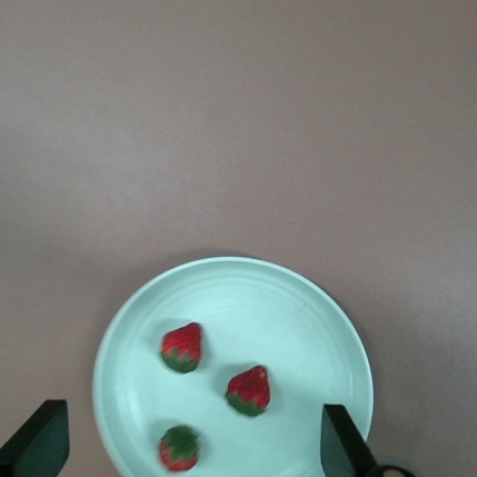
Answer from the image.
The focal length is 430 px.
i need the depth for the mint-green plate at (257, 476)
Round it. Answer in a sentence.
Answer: The range from the camera to the mint-green plate at (257, 476) is 0.32 m.
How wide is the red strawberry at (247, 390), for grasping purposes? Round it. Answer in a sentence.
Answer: The red strawberry at (247, 390) has a width of 0.03 m.
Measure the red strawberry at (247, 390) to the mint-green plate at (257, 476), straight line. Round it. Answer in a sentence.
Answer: The distance separating the red strawberry at (247, 390) and the mint-green plate at (257, 476) is roughly 0.08 m.
